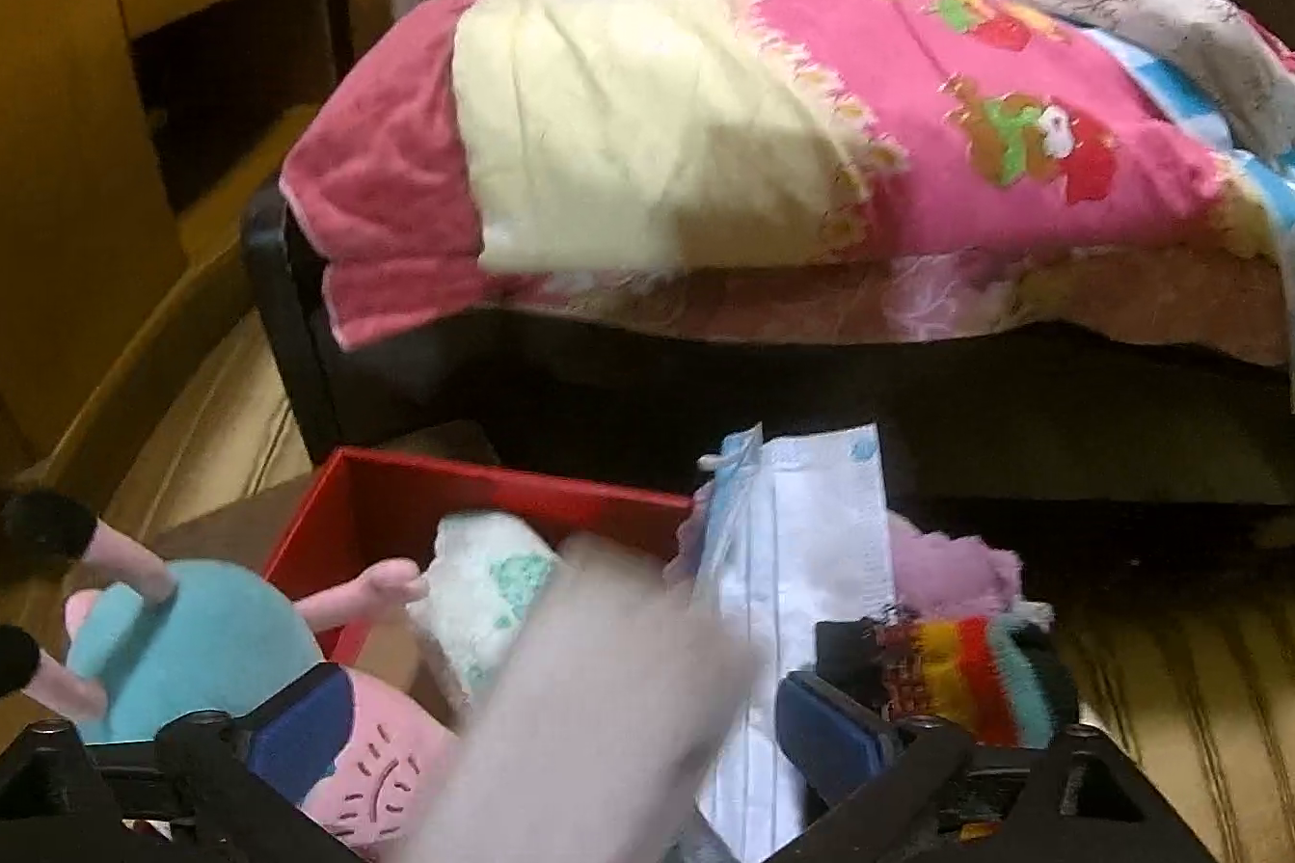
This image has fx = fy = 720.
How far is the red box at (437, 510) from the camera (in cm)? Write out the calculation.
Physical span ≈ 13.6 cm
Opposite edges: (289, 526), (635, 489)
Span in the image = sqrt((635 - 289)^2 + (526 - 489)^2) = 348 px
Depth = focal length * physical span / span in the image = 720 * 13.6 / 348 = 28.1 cm
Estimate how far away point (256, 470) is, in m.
0.728
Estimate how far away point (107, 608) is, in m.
0.161
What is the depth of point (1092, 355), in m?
0.371
